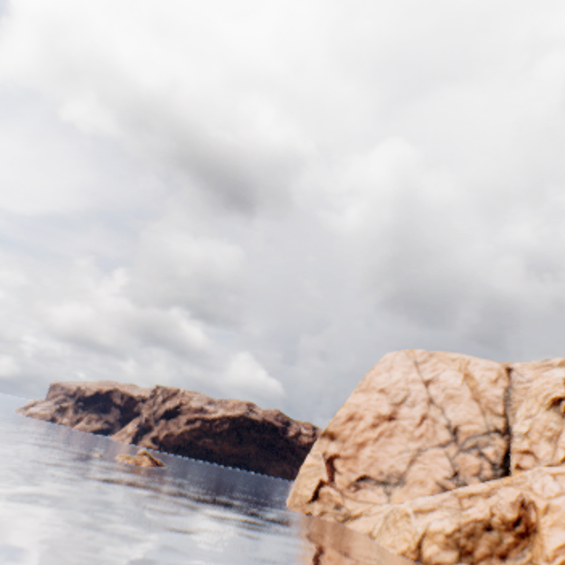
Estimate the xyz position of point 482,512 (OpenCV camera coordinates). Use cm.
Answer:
(1905, 2188, 5226)

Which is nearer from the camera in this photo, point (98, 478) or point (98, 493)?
point (98, 493)

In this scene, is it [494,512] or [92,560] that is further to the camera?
[494,512]

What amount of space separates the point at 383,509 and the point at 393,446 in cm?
1471

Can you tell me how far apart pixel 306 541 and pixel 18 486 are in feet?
83.5

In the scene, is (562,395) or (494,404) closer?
(562,395)

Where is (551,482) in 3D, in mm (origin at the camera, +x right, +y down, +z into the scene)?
(26251, 19345, 53329)

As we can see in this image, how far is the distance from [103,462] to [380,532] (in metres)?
40.1

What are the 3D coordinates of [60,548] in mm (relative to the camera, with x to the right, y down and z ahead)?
(-12271, 14475, 29317)

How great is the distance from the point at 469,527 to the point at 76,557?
37436mm

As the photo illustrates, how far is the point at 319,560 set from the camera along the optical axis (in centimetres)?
4190

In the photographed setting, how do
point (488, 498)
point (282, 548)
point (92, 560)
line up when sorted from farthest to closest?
point (488, 498)
point (282, 548)
point (92, 560)

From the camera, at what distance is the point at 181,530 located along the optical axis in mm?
41323

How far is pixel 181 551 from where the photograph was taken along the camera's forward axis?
1369 inches

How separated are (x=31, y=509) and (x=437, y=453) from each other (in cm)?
5747

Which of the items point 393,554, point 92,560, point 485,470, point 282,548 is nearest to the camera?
point 92,560

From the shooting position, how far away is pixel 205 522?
47.1 m

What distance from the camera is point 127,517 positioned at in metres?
41.7

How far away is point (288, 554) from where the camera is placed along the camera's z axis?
41650mm

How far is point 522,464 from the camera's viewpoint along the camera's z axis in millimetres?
61551

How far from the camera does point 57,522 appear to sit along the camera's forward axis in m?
34.8

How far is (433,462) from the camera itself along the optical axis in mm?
76360

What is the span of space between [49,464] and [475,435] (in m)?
56.9
